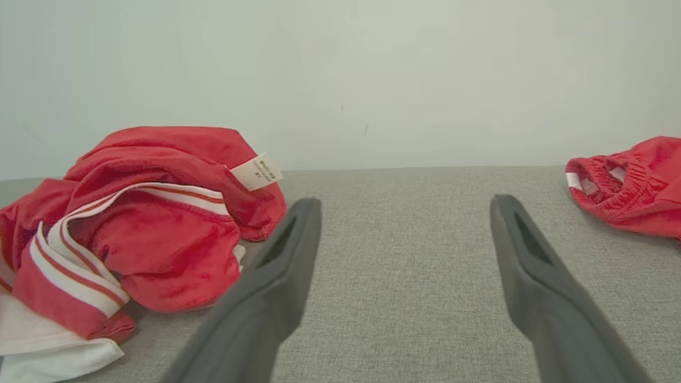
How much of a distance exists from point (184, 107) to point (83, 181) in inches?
17.78

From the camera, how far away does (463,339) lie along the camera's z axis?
240 millimetres

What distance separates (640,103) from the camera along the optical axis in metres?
0.54

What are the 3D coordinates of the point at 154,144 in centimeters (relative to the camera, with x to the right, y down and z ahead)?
(-14.0, -3.6, 35.5)

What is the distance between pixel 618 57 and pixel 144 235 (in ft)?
1.94

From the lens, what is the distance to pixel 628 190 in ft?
0.94

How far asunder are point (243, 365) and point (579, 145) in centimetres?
63.8

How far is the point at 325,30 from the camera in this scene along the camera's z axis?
617 millimetres

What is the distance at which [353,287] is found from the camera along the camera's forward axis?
0.29m

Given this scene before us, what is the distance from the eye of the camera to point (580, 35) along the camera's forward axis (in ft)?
1.72

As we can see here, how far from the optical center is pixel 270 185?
0.37 m

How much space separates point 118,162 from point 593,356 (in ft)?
1.00

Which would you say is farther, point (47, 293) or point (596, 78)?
point (596, 78)

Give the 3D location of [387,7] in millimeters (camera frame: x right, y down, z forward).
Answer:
(66, -253, 582)

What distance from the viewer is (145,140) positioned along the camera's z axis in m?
0.35

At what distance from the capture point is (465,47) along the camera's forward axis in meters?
0.57

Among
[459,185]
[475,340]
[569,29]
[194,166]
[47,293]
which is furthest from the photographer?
[569,29]

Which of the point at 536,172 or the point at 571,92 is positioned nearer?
the point at 536,172

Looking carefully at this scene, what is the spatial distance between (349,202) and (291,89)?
31.1cm

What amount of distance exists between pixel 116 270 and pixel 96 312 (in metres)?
0.03

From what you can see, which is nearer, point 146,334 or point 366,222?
point 146,334

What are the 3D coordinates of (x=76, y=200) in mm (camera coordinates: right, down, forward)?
(-162, 6, 294)

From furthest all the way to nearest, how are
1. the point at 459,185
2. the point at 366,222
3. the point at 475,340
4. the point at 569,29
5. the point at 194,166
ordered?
1. the point at 569,29
2. the point at 459,185
3. the point at 366,222
4. the point at 194,166
5. the point at 475,340
